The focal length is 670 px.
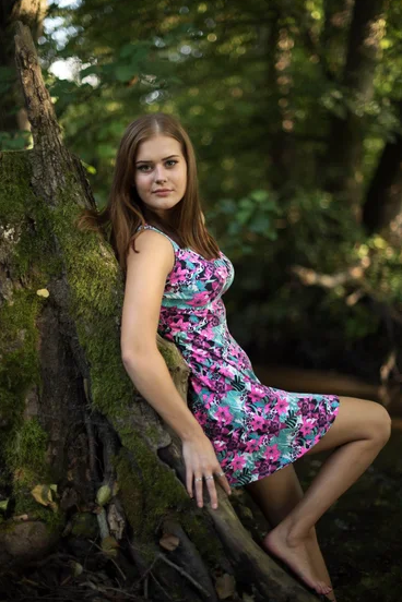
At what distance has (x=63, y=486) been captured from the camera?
267cm

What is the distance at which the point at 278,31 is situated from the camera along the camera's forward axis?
839cm

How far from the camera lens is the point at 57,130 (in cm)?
277

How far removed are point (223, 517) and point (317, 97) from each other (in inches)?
248

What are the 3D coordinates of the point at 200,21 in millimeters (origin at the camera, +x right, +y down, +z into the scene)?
(-6, -3056, 7321)

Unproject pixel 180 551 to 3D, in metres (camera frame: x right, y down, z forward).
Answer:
(-0.07, 0.88, 2.38)

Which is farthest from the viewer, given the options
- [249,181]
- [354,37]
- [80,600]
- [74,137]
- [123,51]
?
[249,181]

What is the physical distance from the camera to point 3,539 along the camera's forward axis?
7.91 feet

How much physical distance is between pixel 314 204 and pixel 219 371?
596 centimetres

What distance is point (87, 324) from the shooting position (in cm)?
256

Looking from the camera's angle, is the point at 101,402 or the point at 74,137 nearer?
the point at 101,402

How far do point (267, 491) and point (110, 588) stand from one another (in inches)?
32.2

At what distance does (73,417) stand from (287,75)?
699 centimetres

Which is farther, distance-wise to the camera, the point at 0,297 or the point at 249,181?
the point at 249,181

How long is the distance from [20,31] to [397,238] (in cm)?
664

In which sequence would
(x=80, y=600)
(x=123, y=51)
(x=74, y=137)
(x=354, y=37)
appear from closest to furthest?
(x=80, y=600)
(x=123, y=51)
(x=74, y=137)
(x=354, y=37)

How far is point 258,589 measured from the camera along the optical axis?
233 cm

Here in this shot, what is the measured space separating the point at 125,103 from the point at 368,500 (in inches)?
166

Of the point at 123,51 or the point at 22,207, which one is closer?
the point at 22,207

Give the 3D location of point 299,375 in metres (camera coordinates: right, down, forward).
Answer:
(1.22, 0.92, 8.34)

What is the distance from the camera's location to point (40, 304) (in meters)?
2.69

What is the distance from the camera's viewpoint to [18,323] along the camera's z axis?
263 centimetres

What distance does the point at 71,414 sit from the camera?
2734mm
